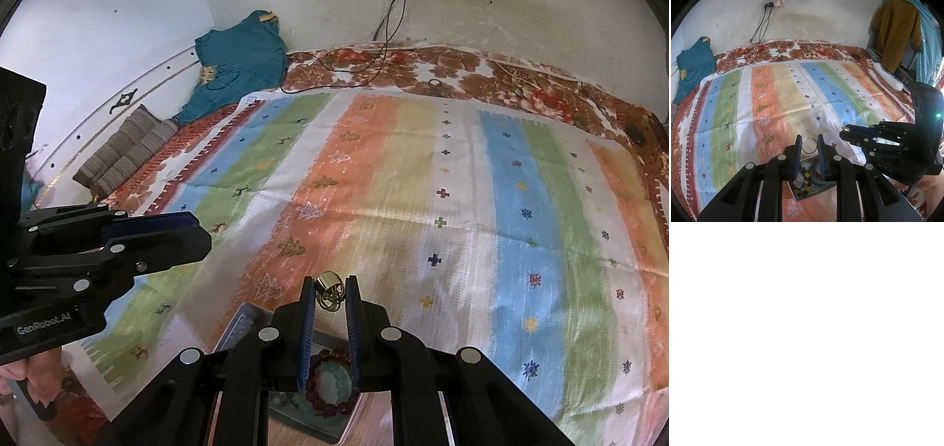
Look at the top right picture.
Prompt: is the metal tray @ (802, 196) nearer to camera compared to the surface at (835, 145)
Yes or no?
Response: yes

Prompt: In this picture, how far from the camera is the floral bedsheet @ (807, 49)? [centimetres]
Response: 77.6 cm

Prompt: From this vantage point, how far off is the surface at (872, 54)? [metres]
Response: 0.958 m

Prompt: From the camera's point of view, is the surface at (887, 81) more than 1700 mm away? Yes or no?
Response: no

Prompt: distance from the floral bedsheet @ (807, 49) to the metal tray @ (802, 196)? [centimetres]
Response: 94.2 cm

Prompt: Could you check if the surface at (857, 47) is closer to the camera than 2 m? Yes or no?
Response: yes

